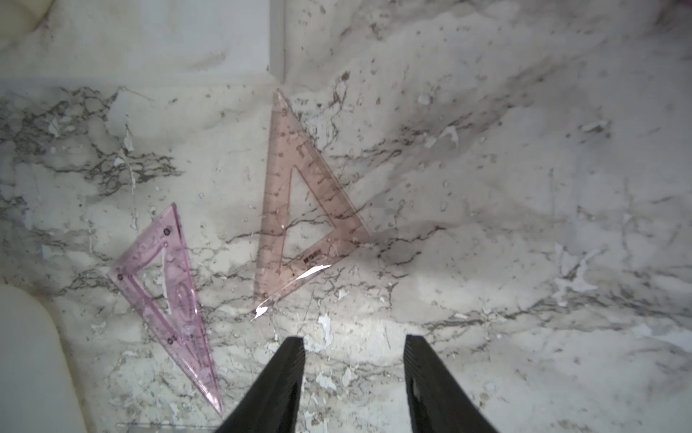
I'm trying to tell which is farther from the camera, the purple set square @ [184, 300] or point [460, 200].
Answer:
the purple set square @ [184, 300]
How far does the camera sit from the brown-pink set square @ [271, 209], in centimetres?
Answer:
13.5 cm
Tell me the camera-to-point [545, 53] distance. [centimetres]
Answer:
10.6 cm
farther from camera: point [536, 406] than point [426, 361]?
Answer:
yes
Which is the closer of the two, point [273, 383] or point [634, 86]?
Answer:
point [273, 383]
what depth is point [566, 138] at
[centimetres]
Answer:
10.9 cm
